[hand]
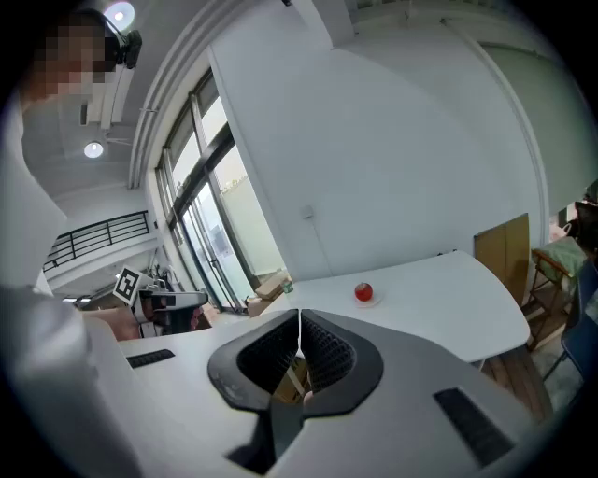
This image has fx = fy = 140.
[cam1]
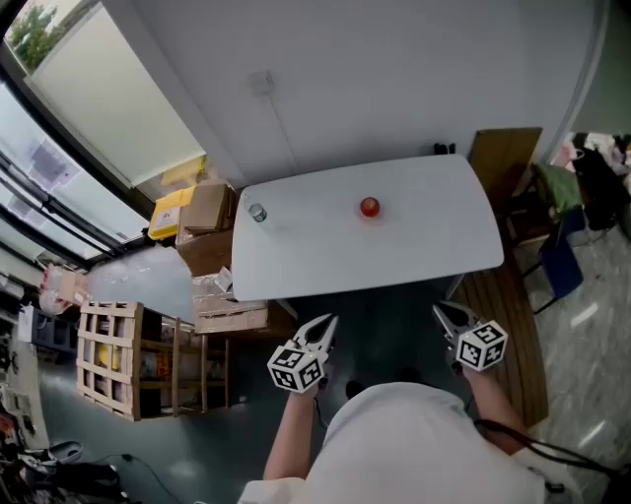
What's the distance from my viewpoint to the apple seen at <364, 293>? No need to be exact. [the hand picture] About 54 centimeters.
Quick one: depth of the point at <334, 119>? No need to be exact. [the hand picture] About 75 centimeters.
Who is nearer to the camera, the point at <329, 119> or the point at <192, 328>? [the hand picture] The point at <192, 328>.
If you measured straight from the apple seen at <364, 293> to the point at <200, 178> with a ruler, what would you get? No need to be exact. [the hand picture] About 249 centimeters.
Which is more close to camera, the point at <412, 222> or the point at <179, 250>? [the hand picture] The point at <412, 222>.
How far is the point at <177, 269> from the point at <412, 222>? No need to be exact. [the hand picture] About 404 centimeters.
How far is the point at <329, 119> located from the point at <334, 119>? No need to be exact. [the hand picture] About 4 centimeters.
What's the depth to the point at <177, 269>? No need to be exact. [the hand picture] About 259 centimeters.
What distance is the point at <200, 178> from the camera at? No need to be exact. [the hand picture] About 181 centimeters.
